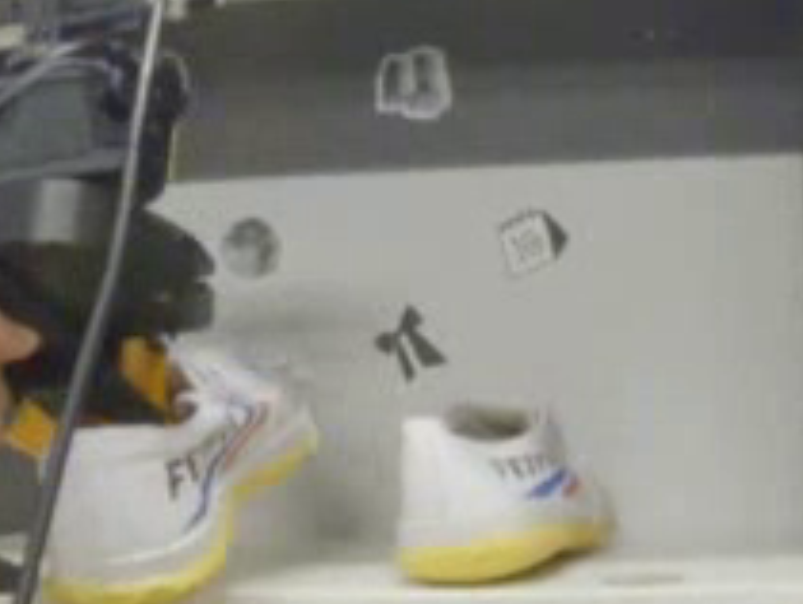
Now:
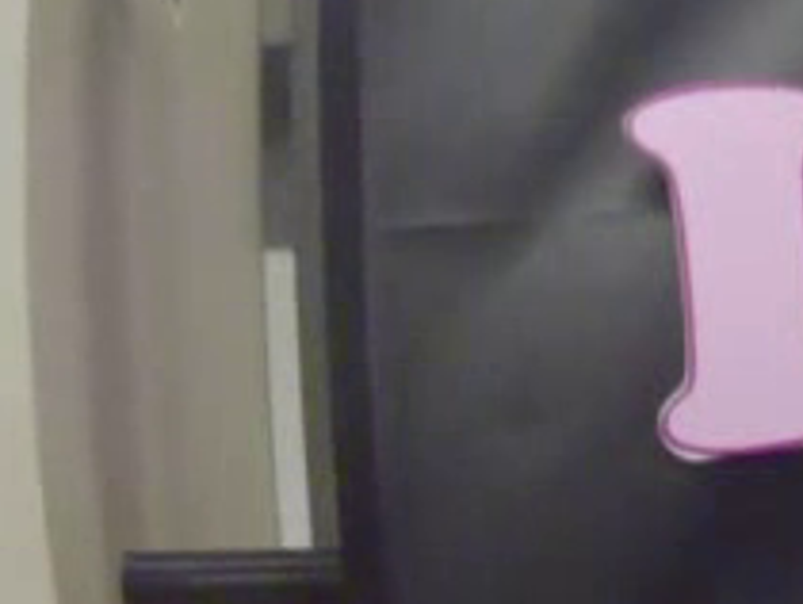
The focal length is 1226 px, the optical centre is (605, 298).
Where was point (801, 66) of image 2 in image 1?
out of view
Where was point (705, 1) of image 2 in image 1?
out of view
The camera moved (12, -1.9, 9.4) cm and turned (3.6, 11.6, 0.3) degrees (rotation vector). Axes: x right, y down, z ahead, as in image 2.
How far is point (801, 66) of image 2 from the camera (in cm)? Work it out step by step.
In image 1: out of view, so can't triangulate
Estimated depth ≈ 98.0 cm
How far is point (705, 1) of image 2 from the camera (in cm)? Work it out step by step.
In image 1: out of view, so can't triangulate
Estimated depth ≈ 98.0 cm
